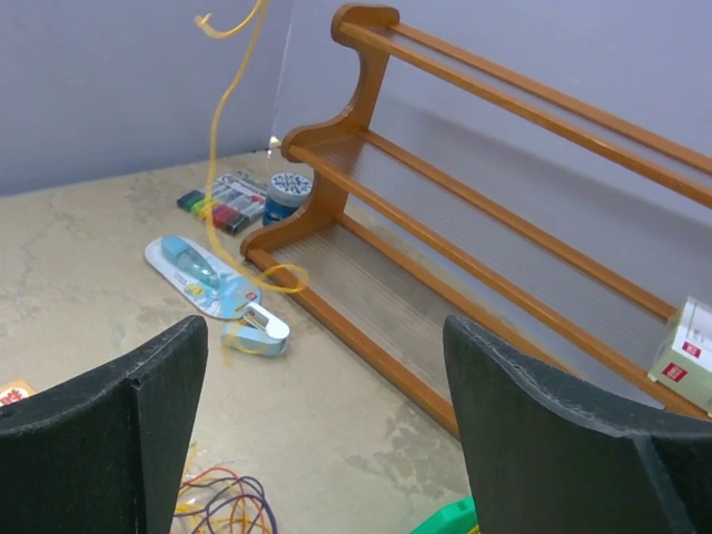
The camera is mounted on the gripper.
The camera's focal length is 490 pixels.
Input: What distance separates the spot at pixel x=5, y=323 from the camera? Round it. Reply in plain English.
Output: The picture puts the spot at pixel x=5, y=323 at a depth of 45 centimetres.
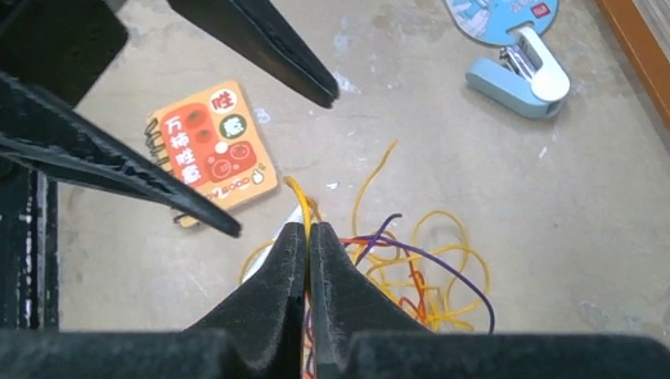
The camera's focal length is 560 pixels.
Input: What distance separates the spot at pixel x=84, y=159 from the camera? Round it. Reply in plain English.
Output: The picture puts the spot at pixel x=84, y=159 at a depth of 15 centimetres.
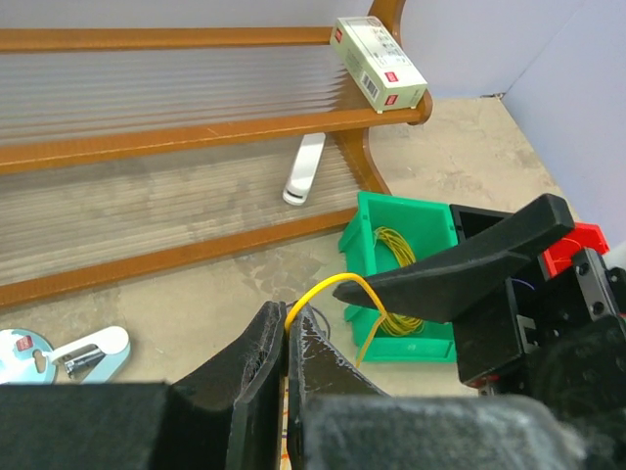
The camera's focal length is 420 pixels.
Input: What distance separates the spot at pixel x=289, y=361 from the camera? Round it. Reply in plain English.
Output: The picture puts the spot at pixel x=289, y=361 at a depth of 9 centimetres.
